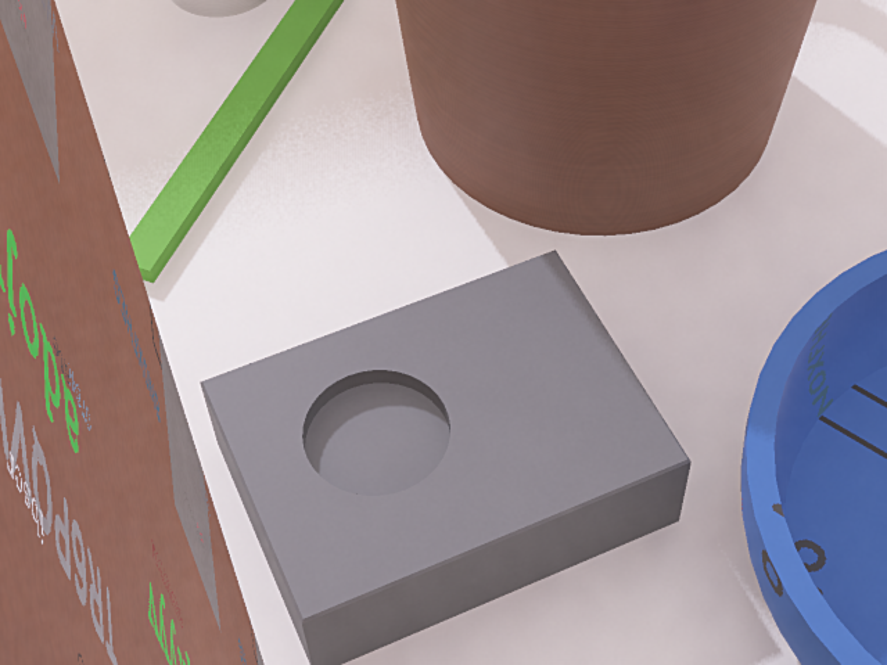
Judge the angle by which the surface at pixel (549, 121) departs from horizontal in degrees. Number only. 86
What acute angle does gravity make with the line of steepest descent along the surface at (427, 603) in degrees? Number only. 0
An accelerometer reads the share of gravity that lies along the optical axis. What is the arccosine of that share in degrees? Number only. 36
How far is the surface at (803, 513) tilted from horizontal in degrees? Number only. 0
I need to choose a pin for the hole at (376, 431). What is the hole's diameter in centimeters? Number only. 2.6
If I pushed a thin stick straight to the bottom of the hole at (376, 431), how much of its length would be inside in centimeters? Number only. 0.4
